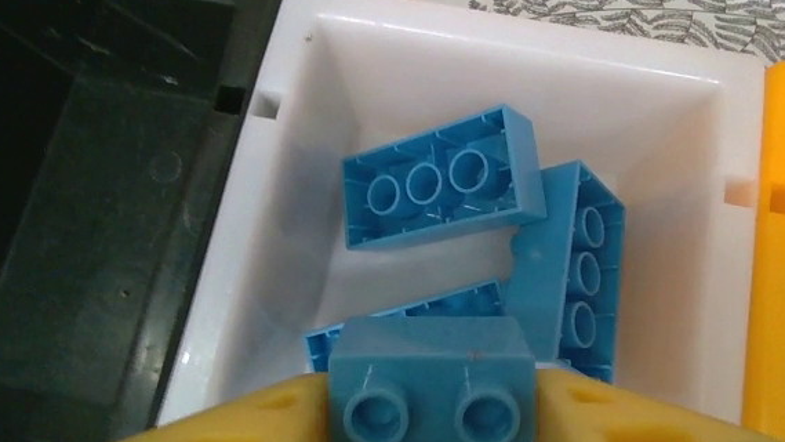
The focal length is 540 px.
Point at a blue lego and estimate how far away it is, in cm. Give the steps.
Pixel: (429, 405)
Edge pixels: (331, 419), (534, 419)
Apparent span = 534 - 331 = 203 px
Actual span ≈ 3.1 cm
Depth = focal length · actual span / apparent span = 540 · 3.1 / 203 = 8.2 cm
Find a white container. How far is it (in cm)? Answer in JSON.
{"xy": [504, 24], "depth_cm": 13.2}
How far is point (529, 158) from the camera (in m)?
0.154
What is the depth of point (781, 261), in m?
0.115
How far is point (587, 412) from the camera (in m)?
0.074
